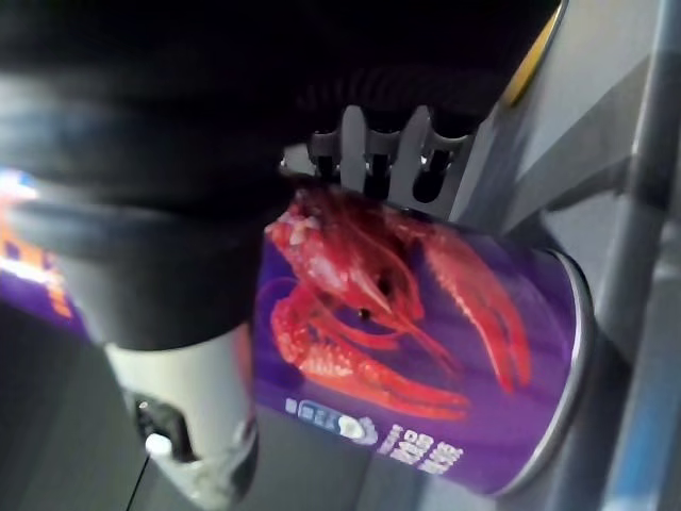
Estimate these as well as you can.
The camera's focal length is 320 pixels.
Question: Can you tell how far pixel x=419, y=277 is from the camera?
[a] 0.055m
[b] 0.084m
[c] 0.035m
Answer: [b]

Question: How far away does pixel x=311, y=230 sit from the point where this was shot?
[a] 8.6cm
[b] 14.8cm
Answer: [a]

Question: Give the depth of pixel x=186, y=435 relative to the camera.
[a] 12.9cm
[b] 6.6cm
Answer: [b]

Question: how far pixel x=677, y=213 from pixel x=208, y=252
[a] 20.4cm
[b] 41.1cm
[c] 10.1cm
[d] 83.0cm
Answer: [c]

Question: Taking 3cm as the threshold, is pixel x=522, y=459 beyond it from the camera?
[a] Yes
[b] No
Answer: [a]

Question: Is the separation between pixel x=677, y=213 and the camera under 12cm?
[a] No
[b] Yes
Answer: [b]

